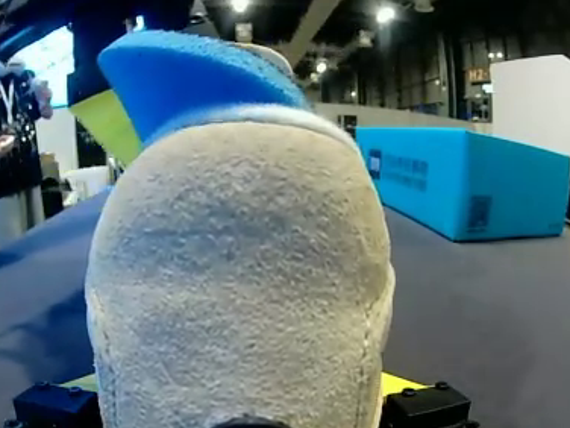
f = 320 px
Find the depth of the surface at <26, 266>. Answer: About 11.0 in
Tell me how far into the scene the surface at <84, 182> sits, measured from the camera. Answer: About 144.0 in
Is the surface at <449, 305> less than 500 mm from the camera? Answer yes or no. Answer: Yes
